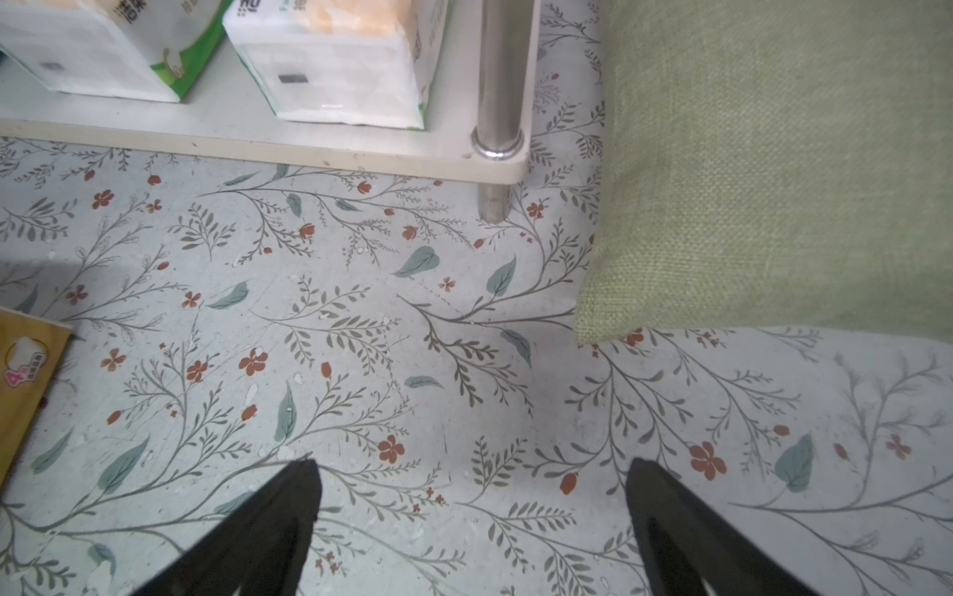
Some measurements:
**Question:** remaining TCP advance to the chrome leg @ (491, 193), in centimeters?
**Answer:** 17.0 centimeters

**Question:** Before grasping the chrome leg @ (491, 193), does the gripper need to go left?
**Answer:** No

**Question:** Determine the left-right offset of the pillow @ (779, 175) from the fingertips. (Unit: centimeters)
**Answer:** Right by 12.1 centimeters

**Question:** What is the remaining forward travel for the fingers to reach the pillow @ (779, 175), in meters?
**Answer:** 0.076 meters

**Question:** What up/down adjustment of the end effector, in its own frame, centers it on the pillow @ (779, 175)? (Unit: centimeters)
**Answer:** Up by 6.8 centimeters

